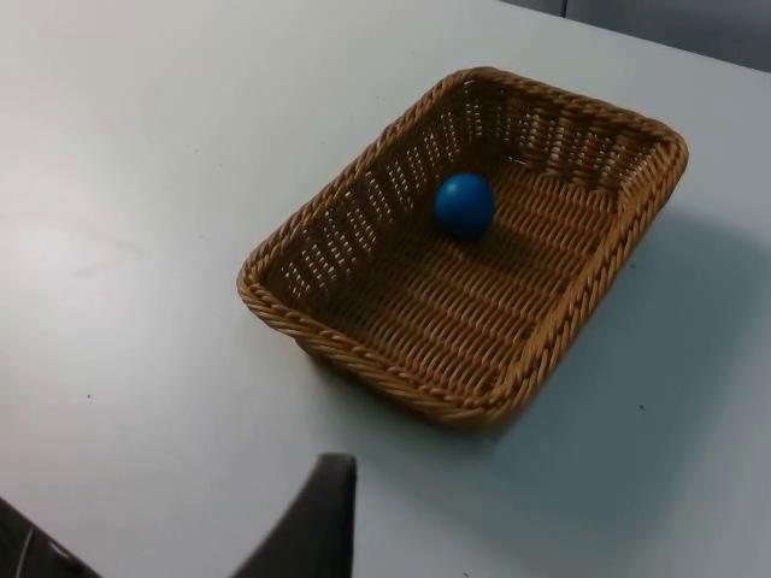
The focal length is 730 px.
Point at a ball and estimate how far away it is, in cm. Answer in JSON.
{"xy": [464, 204], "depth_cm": 50.6}
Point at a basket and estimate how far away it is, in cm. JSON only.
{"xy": [362, 361], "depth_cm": 41.2}
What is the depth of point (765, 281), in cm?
51.9
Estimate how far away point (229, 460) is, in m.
0.440
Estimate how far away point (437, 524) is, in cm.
40.9
